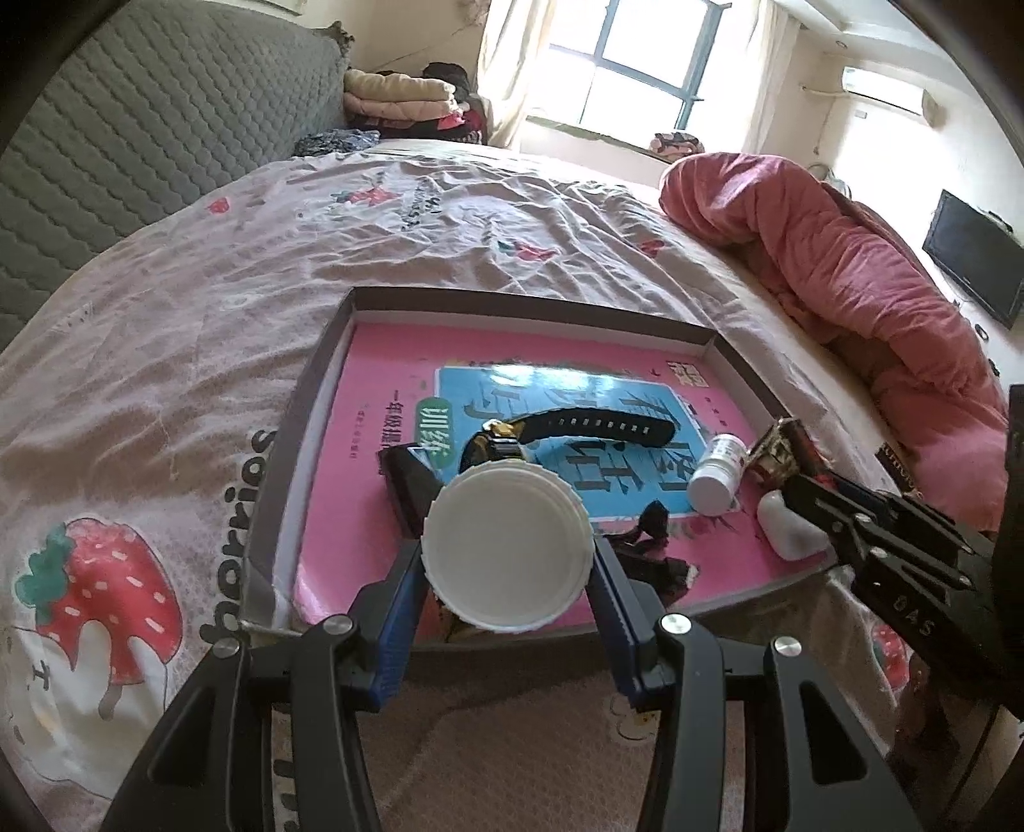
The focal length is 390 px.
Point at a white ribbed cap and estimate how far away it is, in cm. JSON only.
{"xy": [506, 544], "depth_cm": 10.8}
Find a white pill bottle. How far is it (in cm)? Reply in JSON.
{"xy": [717, 474], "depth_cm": 17.9}
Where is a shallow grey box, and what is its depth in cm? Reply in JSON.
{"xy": [314, 397], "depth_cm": 17.9}
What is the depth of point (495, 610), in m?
0.10
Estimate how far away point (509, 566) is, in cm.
10.6
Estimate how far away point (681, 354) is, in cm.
31.3
